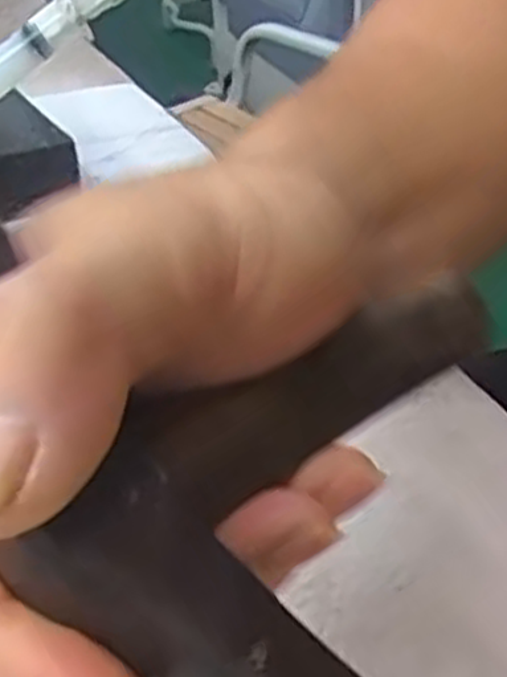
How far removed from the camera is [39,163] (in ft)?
1.342

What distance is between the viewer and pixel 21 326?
119mm

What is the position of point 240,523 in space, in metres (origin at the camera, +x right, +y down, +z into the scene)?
(-0.002, 0.031, 0.152)

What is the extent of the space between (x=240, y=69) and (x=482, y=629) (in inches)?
40.42

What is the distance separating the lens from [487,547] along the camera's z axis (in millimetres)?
262

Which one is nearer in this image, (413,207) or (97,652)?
(97,652)

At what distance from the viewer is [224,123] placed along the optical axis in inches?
47.86

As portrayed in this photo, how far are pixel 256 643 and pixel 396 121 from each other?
166 millimetres

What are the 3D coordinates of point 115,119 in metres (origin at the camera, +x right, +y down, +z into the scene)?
(-0.075, -0.118, 0.509)

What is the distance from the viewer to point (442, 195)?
263mm

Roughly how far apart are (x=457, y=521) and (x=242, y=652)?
0.501 feet

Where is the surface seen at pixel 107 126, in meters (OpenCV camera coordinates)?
(-0.078, -0.112, 0.497)

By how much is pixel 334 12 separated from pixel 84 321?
1.494 metres

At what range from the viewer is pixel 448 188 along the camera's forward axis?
0.266 m

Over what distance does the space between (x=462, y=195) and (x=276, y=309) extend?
0.436 ft

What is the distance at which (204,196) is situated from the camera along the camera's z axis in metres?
0.155

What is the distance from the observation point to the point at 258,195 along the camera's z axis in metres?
0.165

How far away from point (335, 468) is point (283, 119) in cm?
9.5

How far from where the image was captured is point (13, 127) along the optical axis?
1.378 feet
